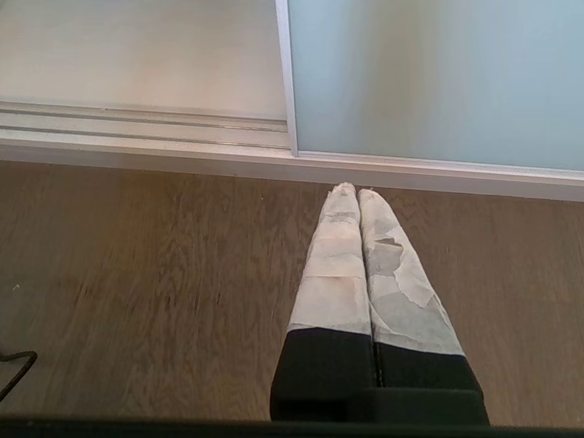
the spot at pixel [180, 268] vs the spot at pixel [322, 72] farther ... The spot at pixel [180, 268].
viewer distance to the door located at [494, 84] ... 56 cm.
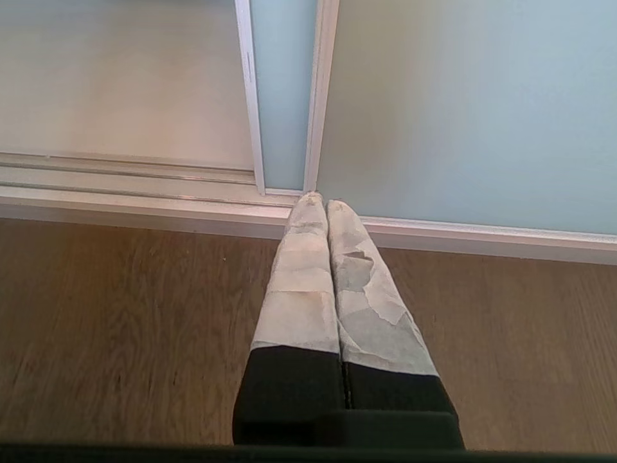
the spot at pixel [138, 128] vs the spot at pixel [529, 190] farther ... The spot at pixel [138, 128].
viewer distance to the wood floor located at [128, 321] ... 71 cm.
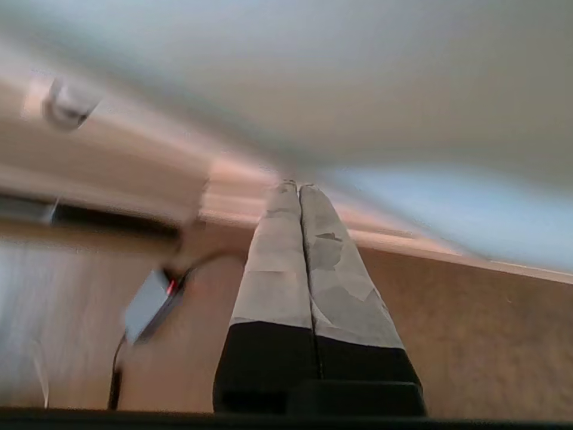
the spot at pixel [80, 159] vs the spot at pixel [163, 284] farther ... The spot at pixel [163, 284].
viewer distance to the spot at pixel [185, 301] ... 108 cm.
